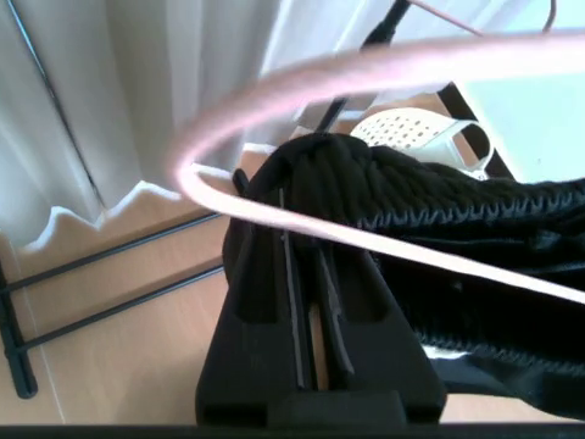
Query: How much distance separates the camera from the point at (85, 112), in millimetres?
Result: About 779 millimetres from the camera.
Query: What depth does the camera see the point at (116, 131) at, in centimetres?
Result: I'd estimate 90.1 centimetres.
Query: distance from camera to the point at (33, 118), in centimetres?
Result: I'd say 70.9 centimetres.
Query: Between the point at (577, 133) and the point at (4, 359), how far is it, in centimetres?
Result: My estimate is 188.3 centimetres.
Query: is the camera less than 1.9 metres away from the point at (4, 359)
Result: yes
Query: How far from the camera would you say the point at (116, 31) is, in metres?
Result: It's 0.655 metres away.
